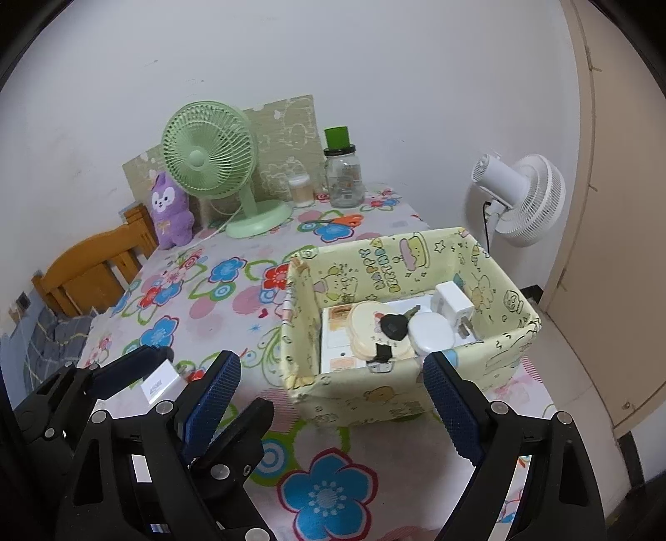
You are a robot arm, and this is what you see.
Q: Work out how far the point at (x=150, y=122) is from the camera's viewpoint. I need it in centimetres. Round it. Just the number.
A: 47
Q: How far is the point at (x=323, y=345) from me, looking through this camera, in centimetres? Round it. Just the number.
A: 26
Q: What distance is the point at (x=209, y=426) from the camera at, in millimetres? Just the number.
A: 76
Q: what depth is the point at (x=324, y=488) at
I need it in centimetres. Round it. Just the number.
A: 17
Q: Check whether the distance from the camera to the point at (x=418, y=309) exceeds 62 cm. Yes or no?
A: No
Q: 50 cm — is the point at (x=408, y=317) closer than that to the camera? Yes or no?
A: Yes
